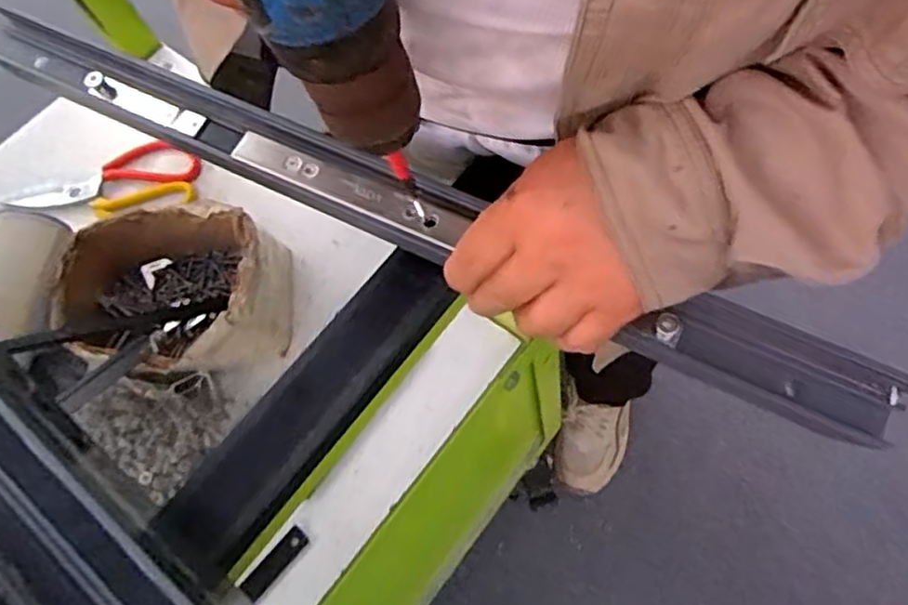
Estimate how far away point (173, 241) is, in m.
0.579
